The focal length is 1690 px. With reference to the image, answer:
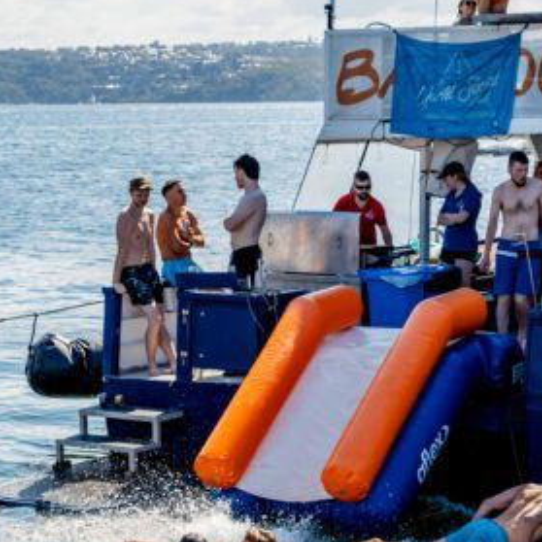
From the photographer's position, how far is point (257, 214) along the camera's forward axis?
18216 mm

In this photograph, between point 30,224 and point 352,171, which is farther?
point 30,224

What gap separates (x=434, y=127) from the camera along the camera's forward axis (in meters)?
18.1

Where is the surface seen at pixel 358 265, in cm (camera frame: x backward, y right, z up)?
(-1851, 96, 6)

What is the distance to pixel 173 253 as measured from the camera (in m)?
18.7

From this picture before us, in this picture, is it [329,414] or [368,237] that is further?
[368,237]

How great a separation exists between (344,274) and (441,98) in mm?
2158

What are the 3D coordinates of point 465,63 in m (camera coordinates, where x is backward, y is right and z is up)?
(-18.03, 2.06, 2.21)

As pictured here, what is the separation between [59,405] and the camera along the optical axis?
84.1 feet

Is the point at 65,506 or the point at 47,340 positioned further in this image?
the point at 47,340

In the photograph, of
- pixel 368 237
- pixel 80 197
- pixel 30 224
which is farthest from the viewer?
pixel 80 197

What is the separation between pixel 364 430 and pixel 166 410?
2899 mm

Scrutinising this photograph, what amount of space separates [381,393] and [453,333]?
1.05 metres

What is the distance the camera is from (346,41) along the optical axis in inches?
767

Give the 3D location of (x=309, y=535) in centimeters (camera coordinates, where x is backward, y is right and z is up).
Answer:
(-1521, 35, -239)

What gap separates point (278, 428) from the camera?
16.2 m

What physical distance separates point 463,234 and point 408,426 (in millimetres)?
3477

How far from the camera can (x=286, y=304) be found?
57.2 feet

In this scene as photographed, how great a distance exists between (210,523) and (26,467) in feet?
19.5

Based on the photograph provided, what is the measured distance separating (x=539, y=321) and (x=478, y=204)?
3298 mm

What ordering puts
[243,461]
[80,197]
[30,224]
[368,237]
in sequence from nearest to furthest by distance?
[243,461] → [368,237] → [30,224] → [80,197]

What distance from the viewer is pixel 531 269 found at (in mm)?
16851

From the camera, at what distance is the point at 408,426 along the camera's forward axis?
50.7ft
